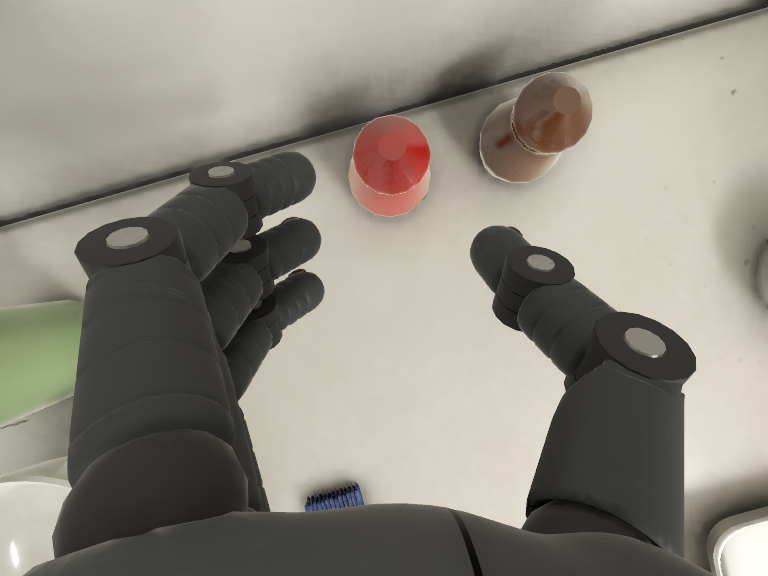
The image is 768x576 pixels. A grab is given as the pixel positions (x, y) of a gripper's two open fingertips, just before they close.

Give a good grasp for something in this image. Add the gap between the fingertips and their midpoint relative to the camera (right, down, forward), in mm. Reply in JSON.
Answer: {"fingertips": [[493, 88], [566, 176]], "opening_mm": 58, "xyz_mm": [75, -79, 193]}

